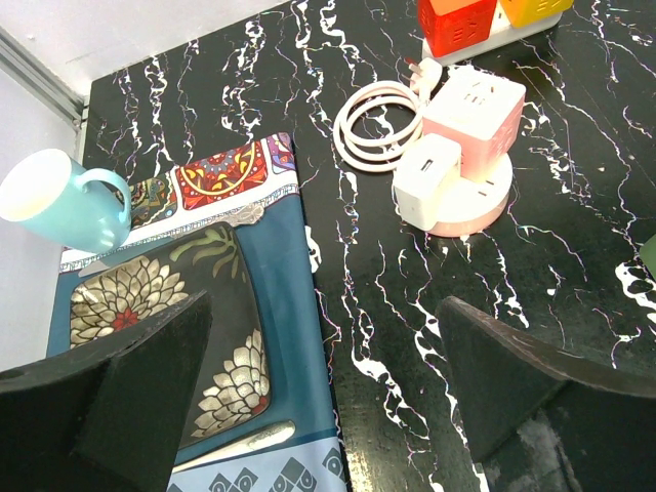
vertically in the picture, does the flowered plate located at (203, 260) go down or up to reach the pink cube socket?
up
For alignment with the gripper, which side of the frame should the pink cube socket be shifted toward?
left
Which side of the image would the turquoise mug move toward on its way to the flowered plate located at (203, 260), the left or the right?
right
In the image, is the pink cube socket down or up with respect to the turquoise mug?
up
